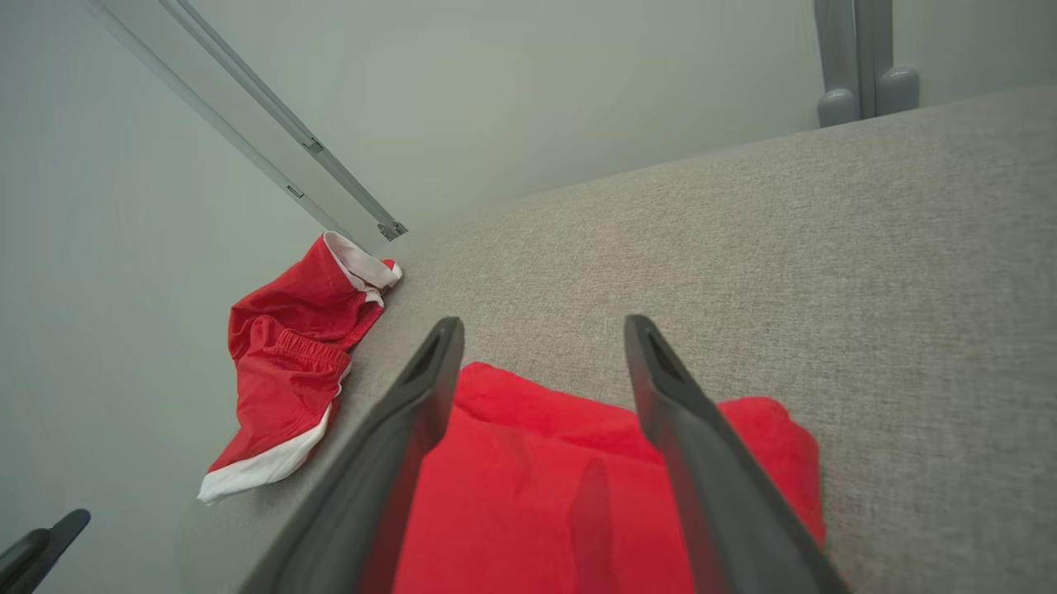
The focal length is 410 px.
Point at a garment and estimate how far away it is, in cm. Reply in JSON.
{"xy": [306, 316], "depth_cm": 38.4}
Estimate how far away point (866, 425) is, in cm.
13.3
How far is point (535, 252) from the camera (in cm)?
32.6
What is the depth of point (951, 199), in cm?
16.3
